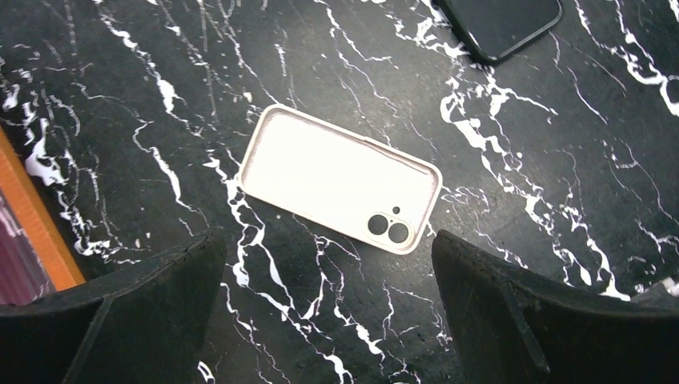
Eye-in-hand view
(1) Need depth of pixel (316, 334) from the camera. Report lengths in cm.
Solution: 28.5 cm
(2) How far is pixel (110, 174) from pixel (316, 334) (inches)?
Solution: 8.6 in
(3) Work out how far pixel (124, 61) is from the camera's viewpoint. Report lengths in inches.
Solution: 11.3 in
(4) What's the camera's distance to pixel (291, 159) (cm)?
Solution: 28.1 cm
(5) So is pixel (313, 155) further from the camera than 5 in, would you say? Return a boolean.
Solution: true
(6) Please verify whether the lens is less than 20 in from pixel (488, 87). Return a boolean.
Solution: true
